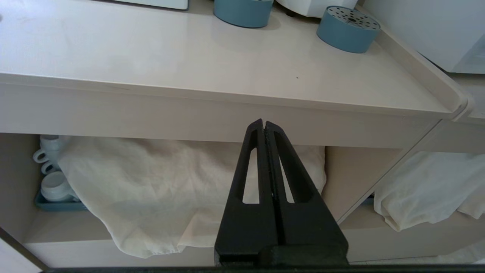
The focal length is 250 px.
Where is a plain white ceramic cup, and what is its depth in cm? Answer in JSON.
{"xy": [56, 190], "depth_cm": 61.1}
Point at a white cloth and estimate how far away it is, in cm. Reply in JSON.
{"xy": [150, 184], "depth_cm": 62.1}
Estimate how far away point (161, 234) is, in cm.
66.2
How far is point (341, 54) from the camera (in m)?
0.490
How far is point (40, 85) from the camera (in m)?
0.285
